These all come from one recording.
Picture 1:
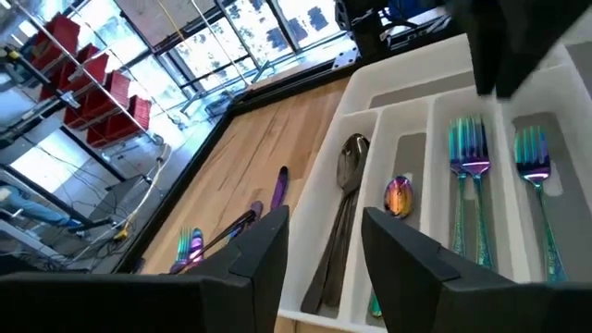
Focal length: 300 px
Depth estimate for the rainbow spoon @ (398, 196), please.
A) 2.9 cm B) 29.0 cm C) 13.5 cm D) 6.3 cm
B)
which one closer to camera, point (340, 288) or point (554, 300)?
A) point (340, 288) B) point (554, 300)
B)
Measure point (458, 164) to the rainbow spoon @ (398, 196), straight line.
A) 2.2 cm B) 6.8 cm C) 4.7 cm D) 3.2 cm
B)
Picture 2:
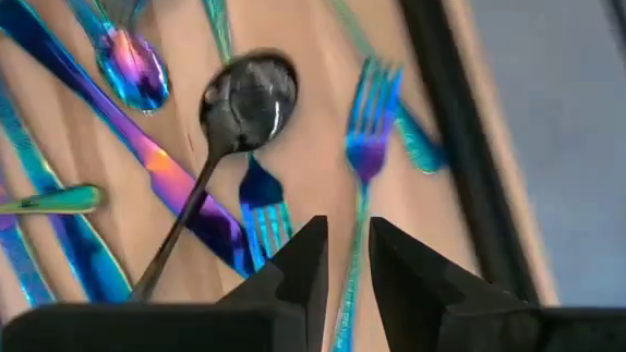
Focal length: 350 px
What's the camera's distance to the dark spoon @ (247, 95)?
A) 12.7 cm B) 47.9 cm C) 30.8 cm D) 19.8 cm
D)
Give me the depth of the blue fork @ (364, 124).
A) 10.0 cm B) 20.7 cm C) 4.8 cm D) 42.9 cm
B)
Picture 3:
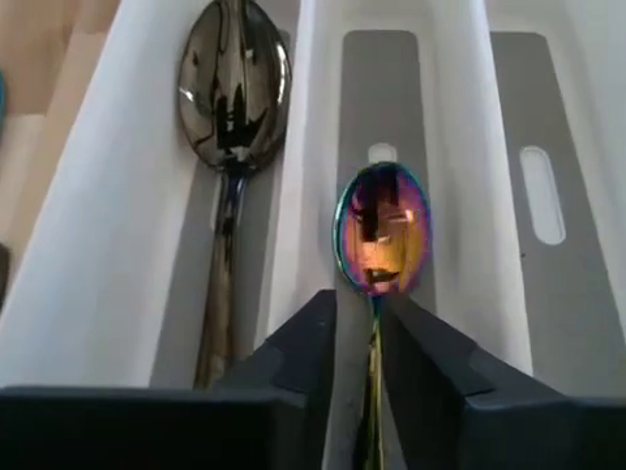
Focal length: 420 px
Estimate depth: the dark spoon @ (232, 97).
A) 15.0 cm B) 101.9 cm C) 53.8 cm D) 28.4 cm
A)
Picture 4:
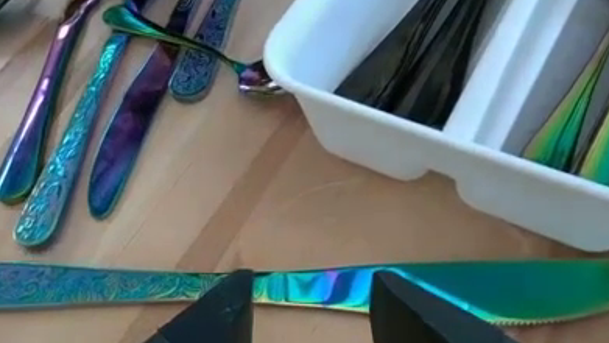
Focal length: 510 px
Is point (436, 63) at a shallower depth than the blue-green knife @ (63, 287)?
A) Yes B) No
B)
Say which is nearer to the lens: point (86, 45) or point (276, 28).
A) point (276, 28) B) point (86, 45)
A)
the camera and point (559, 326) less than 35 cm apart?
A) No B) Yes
B)
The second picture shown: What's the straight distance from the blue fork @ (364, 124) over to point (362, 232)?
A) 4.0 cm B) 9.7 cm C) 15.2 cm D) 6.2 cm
D)
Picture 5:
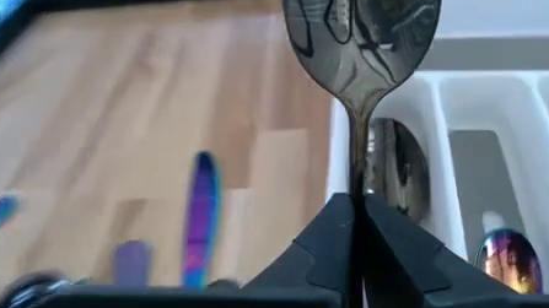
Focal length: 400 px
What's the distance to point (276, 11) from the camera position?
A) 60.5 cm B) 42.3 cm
B)
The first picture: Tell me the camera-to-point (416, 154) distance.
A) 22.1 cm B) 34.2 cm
B)
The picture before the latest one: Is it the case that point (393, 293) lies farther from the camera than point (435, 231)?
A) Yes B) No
B)
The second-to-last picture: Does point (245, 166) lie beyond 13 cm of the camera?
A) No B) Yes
B)
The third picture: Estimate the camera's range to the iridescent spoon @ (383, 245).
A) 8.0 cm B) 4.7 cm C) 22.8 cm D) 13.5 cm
D)
